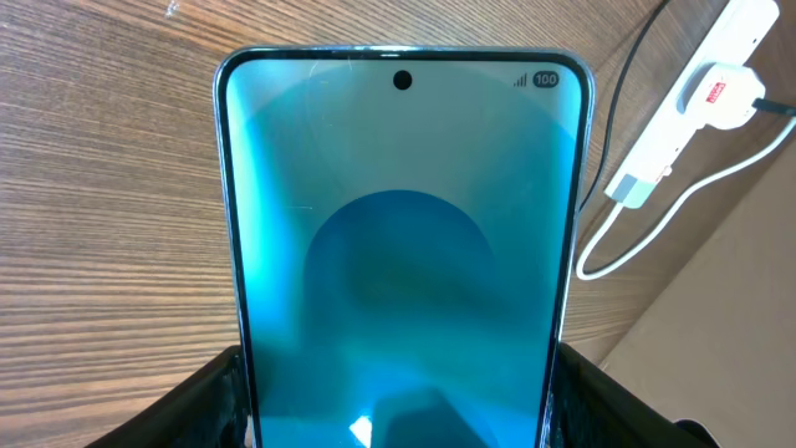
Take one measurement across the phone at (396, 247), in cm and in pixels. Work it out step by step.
Physical size ≈ 6.7 cm
Edge pixels: (231, 247), (572, 247)
Size in the image = 572 - 231 = 341 px
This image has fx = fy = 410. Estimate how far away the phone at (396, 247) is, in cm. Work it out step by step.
Distance from the camera = focal length × physical size / size in the image = 410 × 6.7 / 341 = 8.1 cm
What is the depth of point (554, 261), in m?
0.08
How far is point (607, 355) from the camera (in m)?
0.80
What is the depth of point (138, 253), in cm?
21.8
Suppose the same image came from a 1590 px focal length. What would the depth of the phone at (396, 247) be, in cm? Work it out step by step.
Distance from the camera = focal length × physical size / size in the image = 1590 × 6.7 / 341 = 31.2 cm
